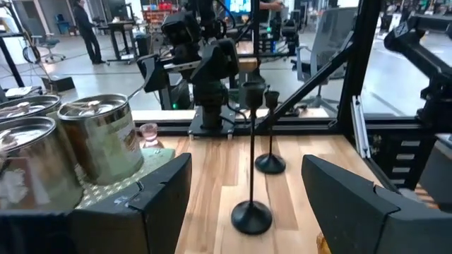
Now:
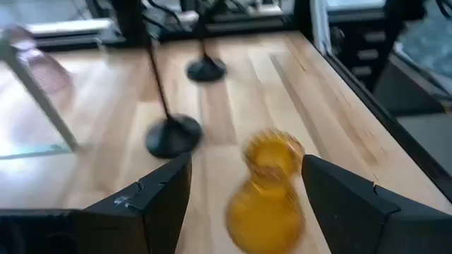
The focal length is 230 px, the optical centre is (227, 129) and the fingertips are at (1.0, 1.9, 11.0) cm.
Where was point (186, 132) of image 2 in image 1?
[260, 216]
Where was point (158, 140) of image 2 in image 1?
[240, 217]
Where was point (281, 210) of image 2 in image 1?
out of view
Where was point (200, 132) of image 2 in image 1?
[271, 217]
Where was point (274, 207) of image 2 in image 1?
out of view
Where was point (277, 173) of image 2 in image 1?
out of view
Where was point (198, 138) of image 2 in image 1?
[270, 222]
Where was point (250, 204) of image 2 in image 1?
out of view
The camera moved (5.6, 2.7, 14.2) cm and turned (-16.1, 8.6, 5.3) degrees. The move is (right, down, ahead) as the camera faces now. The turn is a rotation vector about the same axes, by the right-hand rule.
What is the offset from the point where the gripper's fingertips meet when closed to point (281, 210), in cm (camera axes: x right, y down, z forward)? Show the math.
In image 1: out of view, so can't triangulate
Estimated depth ≈ 17.6 cm
Right of the camera = (x - centre x) × depth / focal length = (281 - 227) × 17.6 / 230 = 4.1 cm
Down from the camera = (y - centre y) × depth / focal length = (210 - 129) × 17.6 / 230 = 6.2 cm
Offset = (right, down, depth) - fingertips = (4.1, 6.2, 17.6) - (1.0, 1.9, 11.0) = (3.1, 4.3, 6.6) cm
Would closing now pinch that exact spot? no
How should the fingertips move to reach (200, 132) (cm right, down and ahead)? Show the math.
In image 1: (271, 217)
Lens distortion: small
Without the rotation = (271, 217) rotated by (16.1, -8.6, -5.3) degrees = (239, 145)
Shift in x = 239 - 200 = 39 px
Pixels from centre = 239 - 227 = 12 px
Depth = (focal length × move right - pixels from centre × move ahead) / shift = (230 × 5.6 - 12 × 14.2) / 39 = (1288 - 170.4) / 39 = 1117.6 / 39 = 28.7 cm
Right of the camera = (x - centre x) × depth / focal length = (200 - 227) × 28.7 / 230 = -3.4 cm
Down from the camera = (y - centre y) × depth / focal length = (132 - 129) × 28.7 / 230 = 0.4 cm
Offset = (right, down, depth) - fingertips = (-3.4, 0.4, 28.7) - (1.0, 1.9, 11.0) = (-4.4, -1.5, 17.7) cm
Would closing now pinch that exact spot? no
